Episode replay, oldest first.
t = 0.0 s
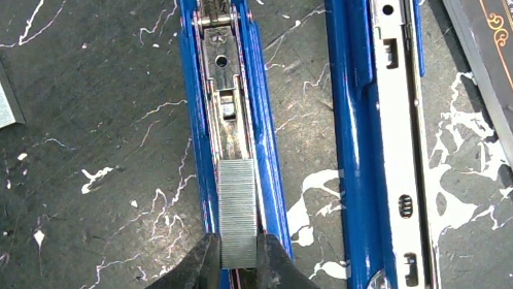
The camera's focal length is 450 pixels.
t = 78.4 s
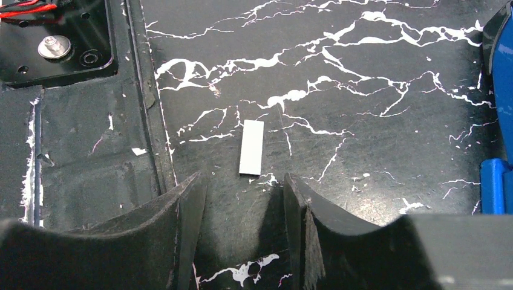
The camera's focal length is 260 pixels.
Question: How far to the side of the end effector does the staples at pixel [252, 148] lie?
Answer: 0.5 centimeters right

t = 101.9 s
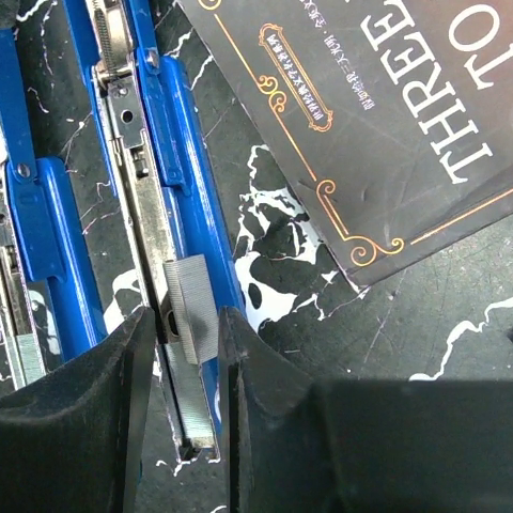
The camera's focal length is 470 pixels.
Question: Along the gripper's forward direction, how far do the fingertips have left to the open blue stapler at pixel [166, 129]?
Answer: approximately 4.9 centimeters

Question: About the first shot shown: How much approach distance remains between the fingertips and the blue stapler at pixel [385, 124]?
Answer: approximately 3.9 centimeters

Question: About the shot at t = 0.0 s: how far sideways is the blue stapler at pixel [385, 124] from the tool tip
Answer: 5.3 centimeters right

